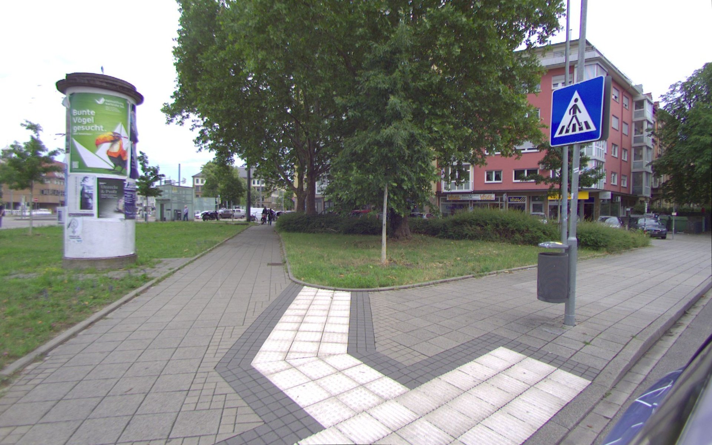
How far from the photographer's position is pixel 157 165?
30.4 meters

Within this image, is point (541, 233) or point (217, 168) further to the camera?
point (217, 168)

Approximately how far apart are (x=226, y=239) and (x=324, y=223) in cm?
747

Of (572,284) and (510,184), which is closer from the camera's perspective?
(572,284)

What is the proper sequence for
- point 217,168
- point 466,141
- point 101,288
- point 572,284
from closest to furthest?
point 101,288, point 572,284, point 466,141, point 217,168

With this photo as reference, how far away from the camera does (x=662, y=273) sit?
965 centimetres

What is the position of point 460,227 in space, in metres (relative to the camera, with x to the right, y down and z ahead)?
(5.36, 0.46, 18.13)

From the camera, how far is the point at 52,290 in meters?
6.13

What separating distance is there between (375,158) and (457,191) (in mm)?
33290

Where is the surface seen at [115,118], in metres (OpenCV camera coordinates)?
(-5.27, -2.15, 8.22)

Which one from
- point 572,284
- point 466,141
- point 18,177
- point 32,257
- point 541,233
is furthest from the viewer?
point 18,177

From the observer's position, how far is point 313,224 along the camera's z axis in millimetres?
23121

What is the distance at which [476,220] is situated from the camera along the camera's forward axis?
1811 centimetres

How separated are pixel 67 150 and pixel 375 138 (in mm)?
6800

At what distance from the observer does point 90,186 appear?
26.1 feet

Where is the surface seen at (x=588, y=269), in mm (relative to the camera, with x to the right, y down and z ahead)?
(6442, 1324, 9997)

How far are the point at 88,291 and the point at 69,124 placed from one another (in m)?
4.12

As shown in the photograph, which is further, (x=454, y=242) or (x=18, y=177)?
(x=18, y=177)

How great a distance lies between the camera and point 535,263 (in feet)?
34.0

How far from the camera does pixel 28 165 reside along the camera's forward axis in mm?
17771

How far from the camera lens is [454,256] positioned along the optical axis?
11.4 m

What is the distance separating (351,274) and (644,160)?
160 feet

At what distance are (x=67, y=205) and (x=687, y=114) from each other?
2021 inches
